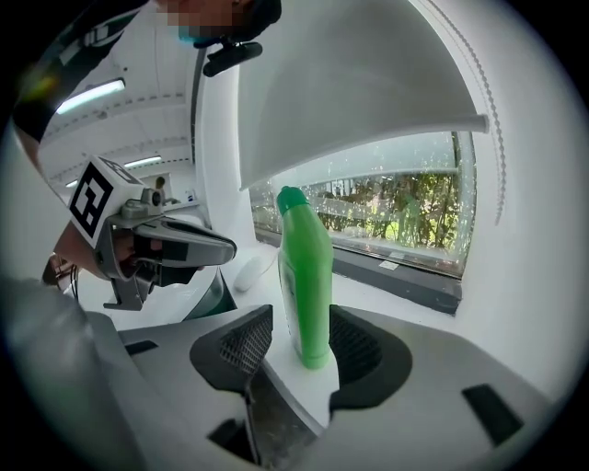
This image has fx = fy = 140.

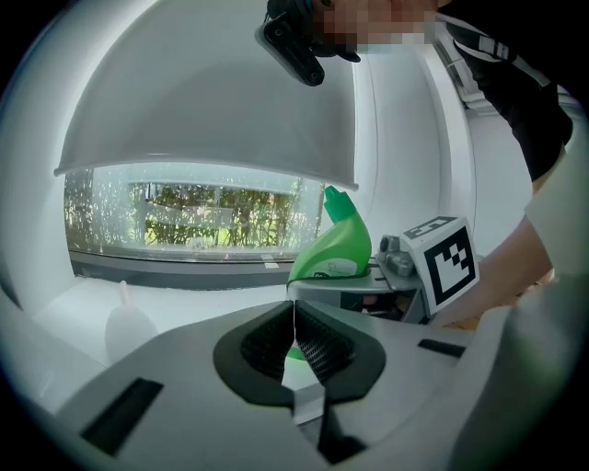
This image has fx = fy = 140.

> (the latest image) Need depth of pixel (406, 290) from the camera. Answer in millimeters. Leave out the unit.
92
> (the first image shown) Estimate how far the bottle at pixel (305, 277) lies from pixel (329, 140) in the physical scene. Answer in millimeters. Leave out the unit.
236
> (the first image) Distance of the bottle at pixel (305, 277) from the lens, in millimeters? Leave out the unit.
115
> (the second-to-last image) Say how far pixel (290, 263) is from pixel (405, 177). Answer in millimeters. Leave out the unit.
511
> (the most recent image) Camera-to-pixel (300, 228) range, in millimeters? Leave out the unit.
610
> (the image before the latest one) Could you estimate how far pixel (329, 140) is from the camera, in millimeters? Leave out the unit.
218
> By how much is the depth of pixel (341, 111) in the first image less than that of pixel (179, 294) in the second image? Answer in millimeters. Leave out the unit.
94
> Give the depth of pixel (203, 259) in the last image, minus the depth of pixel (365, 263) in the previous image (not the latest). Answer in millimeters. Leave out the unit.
53
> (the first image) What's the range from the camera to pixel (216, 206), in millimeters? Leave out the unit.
654
